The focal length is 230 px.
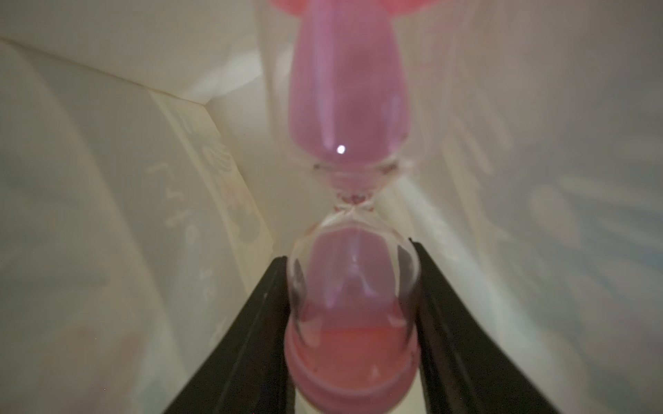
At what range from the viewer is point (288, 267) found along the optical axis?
8.7 cm

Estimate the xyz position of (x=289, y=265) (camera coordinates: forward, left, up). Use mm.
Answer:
(88, 16, -23)

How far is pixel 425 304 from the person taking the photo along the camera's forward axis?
7.4 cm

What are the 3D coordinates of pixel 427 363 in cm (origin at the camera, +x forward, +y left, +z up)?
(7.1, -2.9, -4.7)

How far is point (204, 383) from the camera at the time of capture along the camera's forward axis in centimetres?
5.3

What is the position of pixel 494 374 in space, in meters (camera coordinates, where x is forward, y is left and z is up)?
(0.053, -0.037, -0.038)

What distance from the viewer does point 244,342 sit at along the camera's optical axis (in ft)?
0.201

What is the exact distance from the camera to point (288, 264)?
88 mm

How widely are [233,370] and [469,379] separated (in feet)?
0.180

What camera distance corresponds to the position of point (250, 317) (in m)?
0.068

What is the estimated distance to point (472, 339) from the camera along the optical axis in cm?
6.0

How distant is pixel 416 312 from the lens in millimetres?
78

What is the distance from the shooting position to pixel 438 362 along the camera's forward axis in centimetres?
6.4
